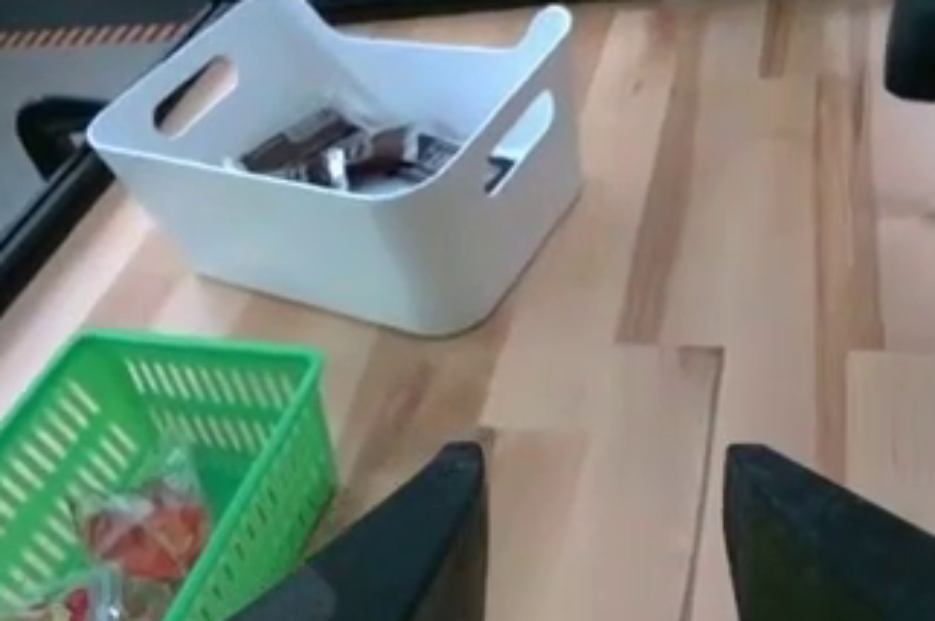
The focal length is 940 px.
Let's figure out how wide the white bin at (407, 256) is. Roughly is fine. 21 cm
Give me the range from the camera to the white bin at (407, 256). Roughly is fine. 35 cm
